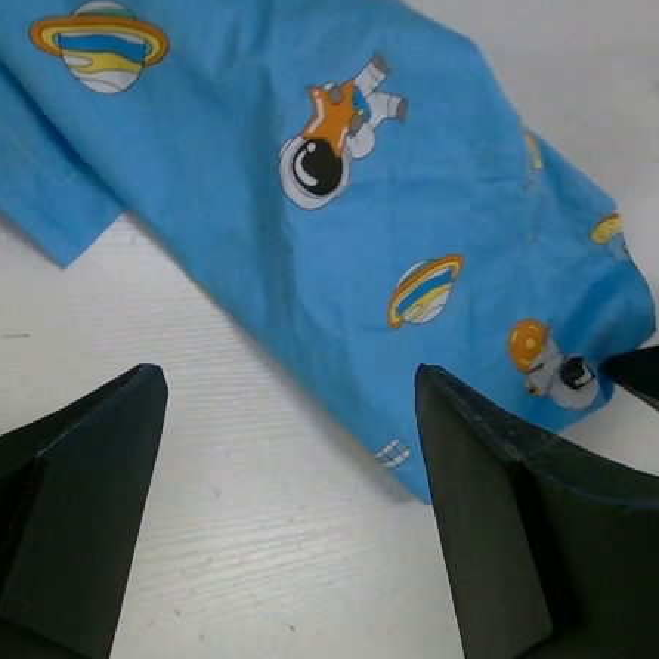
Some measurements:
Operator: Tell me whether the jaws would still fall short of the cloth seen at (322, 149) once pushed 10 in along their axis.
Robot: nope
Operator: Left or right: which way must the jaws travel to line up with the cloth?
Robot: right
